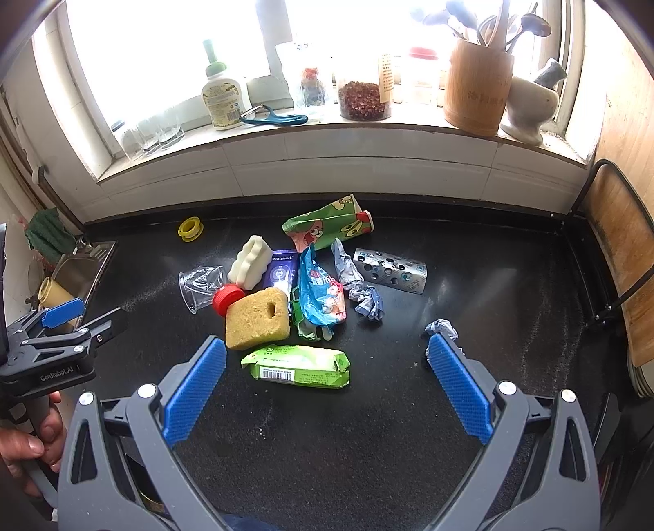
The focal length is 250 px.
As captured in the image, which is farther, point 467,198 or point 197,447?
point 467,198

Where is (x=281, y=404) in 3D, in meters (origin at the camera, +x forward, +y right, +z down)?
(0.285, -0.061, 0.174)

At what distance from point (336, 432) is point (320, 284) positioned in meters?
0.196

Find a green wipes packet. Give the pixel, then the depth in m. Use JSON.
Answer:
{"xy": [299, 365], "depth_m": 0.265}

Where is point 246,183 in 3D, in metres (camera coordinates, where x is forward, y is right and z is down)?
(0.429, -0.151, -0.158)

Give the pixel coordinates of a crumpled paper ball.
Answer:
[441, 328]

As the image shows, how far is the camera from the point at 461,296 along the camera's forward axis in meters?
0.335

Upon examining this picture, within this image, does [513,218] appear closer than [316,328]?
No

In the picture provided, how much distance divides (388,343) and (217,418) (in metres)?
0.258

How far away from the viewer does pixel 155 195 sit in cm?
46.9

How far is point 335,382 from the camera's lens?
253 mm

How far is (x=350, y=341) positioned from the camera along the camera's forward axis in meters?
0.324

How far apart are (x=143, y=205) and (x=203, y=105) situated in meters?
0.306

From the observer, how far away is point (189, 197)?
472mm

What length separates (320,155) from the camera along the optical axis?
1.199 feet

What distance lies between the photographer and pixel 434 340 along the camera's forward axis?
0.356 feet

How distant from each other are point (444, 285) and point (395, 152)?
0.701 ft

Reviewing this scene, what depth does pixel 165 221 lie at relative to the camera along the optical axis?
0.523 meters
